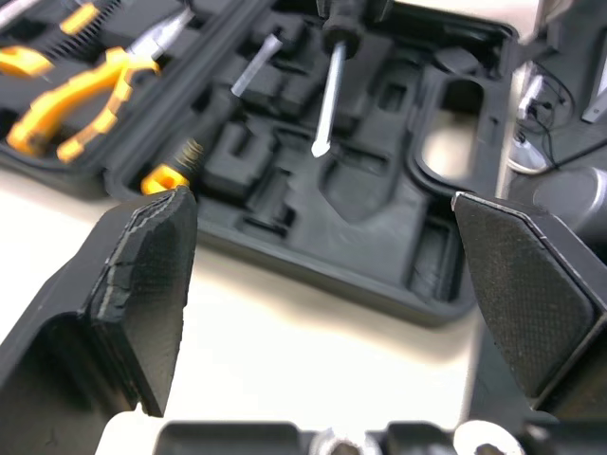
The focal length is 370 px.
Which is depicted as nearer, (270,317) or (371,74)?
(270,317)

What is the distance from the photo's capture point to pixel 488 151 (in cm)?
20.8

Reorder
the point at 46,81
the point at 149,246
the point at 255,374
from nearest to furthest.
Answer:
the point at 149,246 < the point at 255,374 < the point at 46,81

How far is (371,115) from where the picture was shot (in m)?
0.24

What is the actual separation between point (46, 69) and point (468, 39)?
11.03 inches

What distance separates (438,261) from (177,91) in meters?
0.18

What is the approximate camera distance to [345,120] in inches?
8.95

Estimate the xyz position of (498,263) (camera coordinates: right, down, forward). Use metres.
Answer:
(0.042, 0.008, 0.079)

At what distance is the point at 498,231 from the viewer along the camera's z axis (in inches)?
3.11

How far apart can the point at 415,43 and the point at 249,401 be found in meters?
0.26

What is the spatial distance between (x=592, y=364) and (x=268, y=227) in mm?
154

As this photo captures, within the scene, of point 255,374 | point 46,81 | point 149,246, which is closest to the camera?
point 149,246

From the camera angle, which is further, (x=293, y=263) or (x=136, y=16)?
(x=136, y=16)

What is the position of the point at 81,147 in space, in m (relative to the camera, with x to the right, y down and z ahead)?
(-0.120, -0.043, 0.201)

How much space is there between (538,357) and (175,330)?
0.229 ft

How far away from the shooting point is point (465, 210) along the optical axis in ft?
0.31

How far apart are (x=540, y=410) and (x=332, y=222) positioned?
5.18 inches

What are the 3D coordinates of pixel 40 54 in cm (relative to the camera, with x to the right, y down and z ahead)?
(-17.1, -11.3, 24.1)

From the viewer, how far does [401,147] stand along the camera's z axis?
22.1 cm

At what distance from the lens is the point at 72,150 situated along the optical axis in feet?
0.66

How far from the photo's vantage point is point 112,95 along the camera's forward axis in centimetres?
22.5

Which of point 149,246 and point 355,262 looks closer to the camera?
point 149,246

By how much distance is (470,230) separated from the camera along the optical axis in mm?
92
